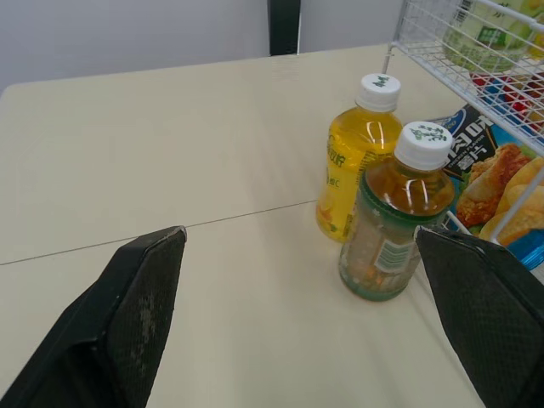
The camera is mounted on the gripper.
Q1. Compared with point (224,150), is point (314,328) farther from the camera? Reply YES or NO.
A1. NO.

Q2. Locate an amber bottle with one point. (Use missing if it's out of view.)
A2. (393,225)

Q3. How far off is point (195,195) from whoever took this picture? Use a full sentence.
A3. In camera coordinates, point (195,195) has a depth of 385 millimetres.

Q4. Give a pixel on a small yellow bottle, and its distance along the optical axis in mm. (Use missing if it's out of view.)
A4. (359,157), 262 millimetres

